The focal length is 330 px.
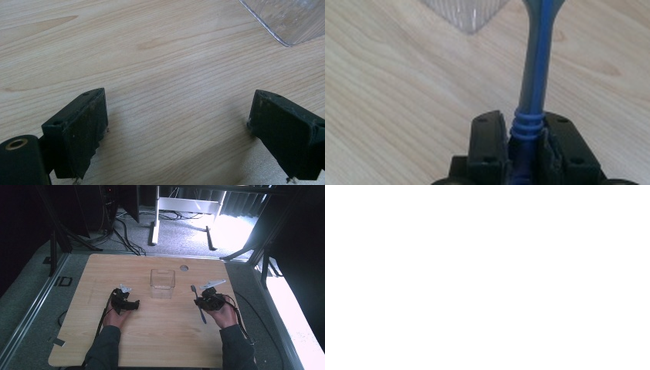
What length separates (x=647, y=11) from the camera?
27.5cm

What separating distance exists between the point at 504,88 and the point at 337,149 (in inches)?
4.96

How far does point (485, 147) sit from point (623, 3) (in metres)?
0.241

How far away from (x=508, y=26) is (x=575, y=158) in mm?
201

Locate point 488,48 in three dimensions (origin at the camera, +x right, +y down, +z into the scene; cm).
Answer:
(0.1, -3.4, 25.7)

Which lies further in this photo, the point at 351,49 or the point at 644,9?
the point at 644,9

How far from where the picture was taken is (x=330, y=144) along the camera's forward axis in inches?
8.79

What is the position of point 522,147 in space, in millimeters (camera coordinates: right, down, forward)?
(11, 17, 97)

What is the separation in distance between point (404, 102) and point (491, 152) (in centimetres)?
16.9

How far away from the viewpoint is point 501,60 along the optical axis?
0.829ft

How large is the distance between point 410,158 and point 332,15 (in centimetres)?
13.8

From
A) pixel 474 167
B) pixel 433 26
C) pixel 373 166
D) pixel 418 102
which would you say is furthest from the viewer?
pixel 433 26

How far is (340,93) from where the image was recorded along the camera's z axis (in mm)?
239

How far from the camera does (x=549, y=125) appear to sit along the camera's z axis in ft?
0.313

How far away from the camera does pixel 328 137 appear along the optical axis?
0.225m

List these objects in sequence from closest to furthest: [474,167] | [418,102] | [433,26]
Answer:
[474,167] → [418,102] → [433,26]

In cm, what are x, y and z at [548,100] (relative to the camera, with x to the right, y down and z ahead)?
(4.4, 0.6, 24.0)

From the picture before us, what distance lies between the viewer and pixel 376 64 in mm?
250

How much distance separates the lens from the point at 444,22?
266mm

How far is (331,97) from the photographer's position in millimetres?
238

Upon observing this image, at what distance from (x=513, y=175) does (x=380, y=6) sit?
8.61 inches

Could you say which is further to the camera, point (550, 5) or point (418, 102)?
point (418, 102)

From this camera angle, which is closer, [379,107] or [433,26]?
[379,107]
